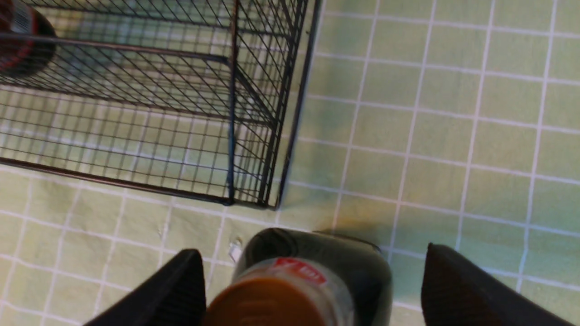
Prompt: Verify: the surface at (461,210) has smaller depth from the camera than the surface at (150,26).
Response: Yes

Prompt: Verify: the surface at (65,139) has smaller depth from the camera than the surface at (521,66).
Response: No

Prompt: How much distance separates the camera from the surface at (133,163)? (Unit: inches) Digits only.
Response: 14.9

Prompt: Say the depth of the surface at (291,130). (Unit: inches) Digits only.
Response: 14.1

